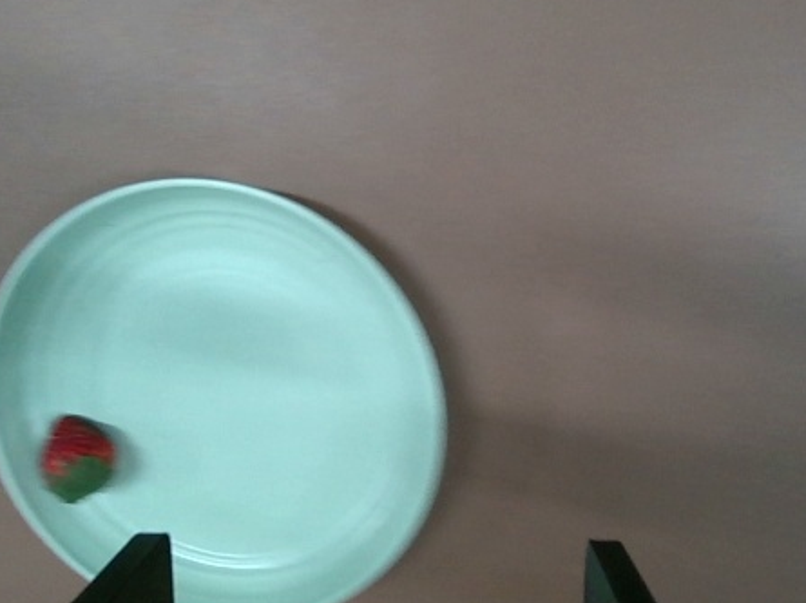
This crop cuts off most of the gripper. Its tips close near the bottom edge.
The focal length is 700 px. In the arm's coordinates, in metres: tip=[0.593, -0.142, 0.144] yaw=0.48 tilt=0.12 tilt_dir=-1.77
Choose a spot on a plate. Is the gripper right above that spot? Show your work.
Plate: pixel (247, 388)
Spot straight below the gripper: (421, 411)
Offset right in the picture ≈ -0.080 m
Offset up in the picture ≈ 0.003 m
Picture right, in the arm's axes = (cos(yaw), sin(yaw)) = (cos(0.48), sin(0.48)) = (0.887, 0.462)
Picture up, in the arm's axes = (-sin(yaw), cos(yaw)) = (-0.462, 0.887)
Move = offset right × picture right + offset up × picture up = -0.080 × (0.887, 0.462) + 0.003 × (-0.462, 0.887) = (-0.072, -0.034) m
New position = tip + move = (0.593, -0.142) + (-0.072, -0.034) = (0.521, -0.176) m
Distance to move = √((-0.072)² + (-0.034)²) = 0.080 m
Lined up (within 0.02 m)? 0.080 ≥ 0.02, so no
